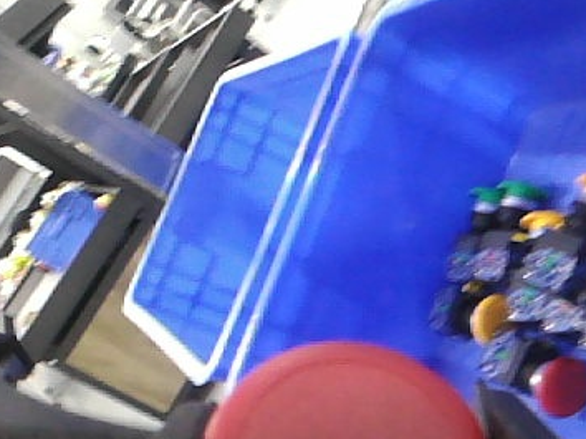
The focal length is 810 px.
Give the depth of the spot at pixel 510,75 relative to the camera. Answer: Approx. 61 centimetres
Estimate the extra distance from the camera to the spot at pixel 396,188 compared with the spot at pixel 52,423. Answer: Approx. 41 centimetres
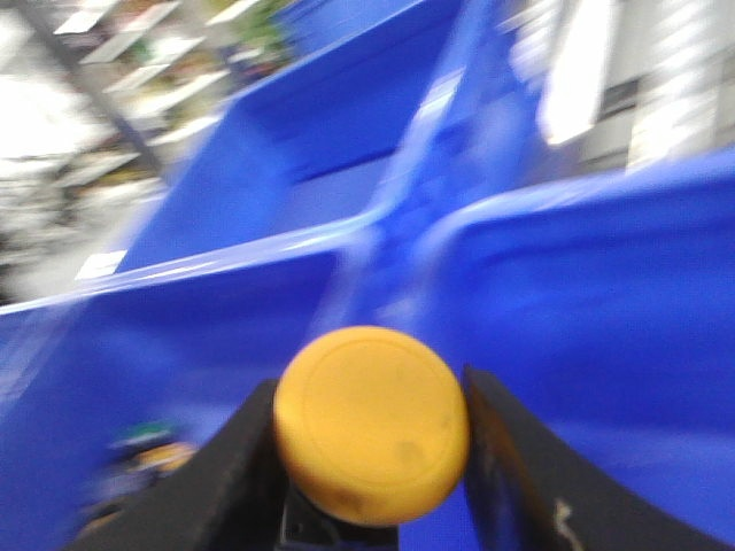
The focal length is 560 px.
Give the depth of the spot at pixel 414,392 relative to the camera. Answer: Approx. 10 centimetres
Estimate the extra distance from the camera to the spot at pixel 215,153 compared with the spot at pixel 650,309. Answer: Approx. 45 centimetres
